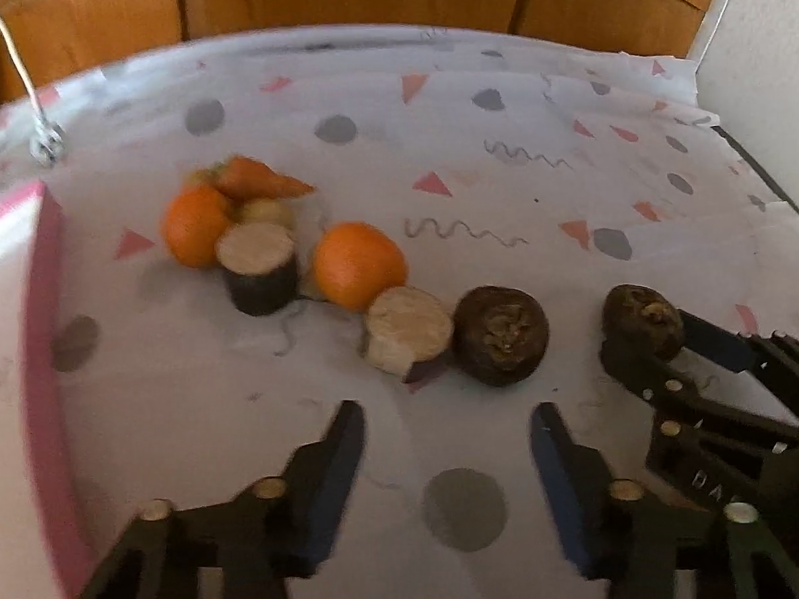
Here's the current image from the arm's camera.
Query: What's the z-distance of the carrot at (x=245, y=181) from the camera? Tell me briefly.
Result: Somewhere near 16.9 cm.
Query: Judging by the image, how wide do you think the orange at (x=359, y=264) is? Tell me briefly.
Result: 3.5 cm, roughly.
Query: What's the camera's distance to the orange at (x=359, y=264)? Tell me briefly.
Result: 15.5 cm from the camera.
